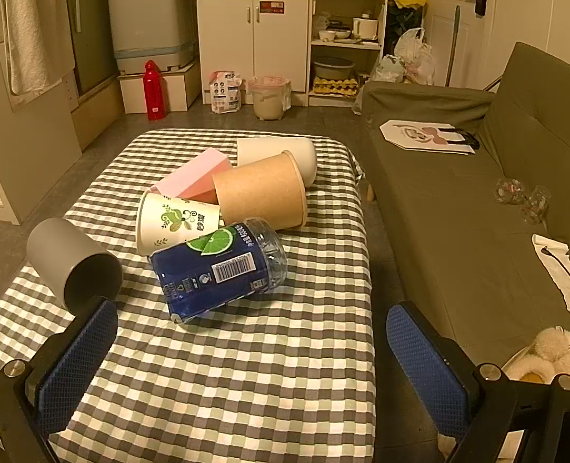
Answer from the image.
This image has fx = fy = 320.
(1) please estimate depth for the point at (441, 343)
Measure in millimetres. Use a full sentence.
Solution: The camera is separated from the point at (441, 343) by 82 mm.
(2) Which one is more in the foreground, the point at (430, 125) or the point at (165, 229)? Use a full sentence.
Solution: Of the point at (430, 125) and the point at (165, 229), nearest the camera position is the point at (165, 229).
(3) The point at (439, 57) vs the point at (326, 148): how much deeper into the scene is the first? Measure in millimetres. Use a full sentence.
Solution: The depth offset of the point at (439, 57) relative to the point at (326, 148) is 1063 mm.
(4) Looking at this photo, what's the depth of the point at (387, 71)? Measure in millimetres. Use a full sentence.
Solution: The estimated depth of the point at (387, 71) from the camera is 1786 mm.
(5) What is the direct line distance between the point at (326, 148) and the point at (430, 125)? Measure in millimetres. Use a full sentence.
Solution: The 3D distance between the point at (326, 148) and the point at (430, 125) comes to 801 mm.
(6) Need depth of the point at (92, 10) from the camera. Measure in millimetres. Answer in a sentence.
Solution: The distance between the camera and the point at (92, 10) comes out to 1320 mm.
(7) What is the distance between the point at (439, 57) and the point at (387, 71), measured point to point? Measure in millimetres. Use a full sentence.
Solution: The distance from the point at (439, 57) to the point at (387, 71) is 361 mm.
